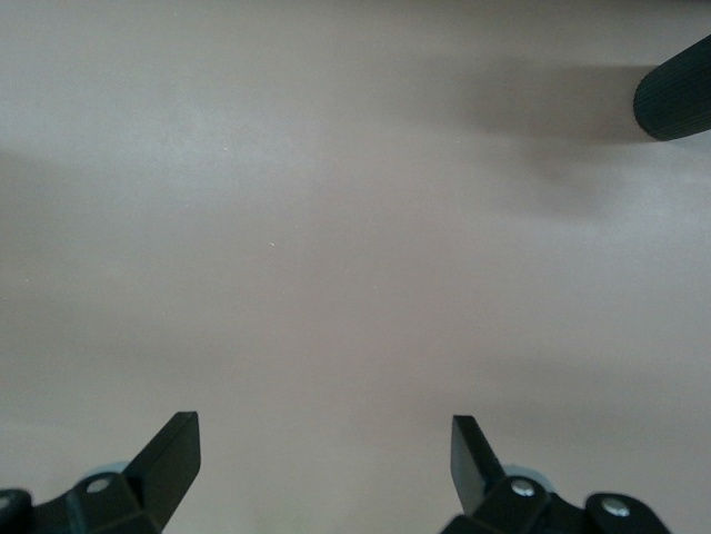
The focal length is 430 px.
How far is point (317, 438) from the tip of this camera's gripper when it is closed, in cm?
49.7

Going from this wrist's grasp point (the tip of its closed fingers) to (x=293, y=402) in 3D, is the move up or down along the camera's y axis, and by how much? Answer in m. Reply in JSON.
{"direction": "down", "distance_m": 0.132}

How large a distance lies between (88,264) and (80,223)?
6.0 cm

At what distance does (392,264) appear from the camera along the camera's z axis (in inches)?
23.23

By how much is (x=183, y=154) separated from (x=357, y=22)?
293 mm

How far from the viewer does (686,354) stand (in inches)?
22.78

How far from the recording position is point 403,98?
56.8 cm

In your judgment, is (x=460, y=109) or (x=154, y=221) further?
(x=154, y=221)

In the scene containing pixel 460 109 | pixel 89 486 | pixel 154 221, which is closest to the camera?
pixel 89 486

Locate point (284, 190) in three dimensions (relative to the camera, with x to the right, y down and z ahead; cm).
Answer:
(-10.0, -10.7, 58.9)

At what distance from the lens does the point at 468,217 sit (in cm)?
57.8

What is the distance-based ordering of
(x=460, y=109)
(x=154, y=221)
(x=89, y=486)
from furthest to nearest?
(x=154, y=221) → (x=460, y=109) → (x=89, y=486)

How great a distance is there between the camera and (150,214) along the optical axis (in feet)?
1.979

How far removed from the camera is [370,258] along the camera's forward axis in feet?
1.939

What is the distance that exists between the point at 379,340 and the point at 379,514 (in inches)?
10.29

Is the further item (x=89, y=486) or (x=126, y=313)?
(x=126, y=313)

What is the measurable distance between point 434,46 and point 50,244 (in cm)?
60.6

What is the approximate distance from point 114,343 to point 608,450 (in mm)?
722

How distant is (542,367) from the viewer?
592mm

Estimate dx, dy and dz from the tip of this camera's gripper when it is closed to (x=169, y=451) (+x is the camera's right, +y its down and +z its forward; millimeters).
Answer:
(-44, -6, -39)

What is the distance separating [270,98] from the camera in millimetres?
578

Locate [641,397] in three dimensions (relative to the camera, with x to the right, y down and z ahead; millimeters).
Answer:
(391, 178, 588)

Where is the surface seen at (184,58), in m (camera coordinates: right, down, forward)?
(-0.236, -0.286, 0.580)

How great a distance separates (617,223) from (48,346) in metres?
0.826

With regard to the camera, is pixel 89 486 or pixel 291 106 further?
pixel 291 106

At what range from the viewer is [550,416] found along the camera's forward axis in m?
0.598

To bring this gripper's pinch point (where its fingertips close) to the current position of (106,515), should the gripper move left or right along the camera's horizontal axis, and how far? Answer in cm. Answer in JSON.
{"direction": "left", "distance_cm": 4.6}
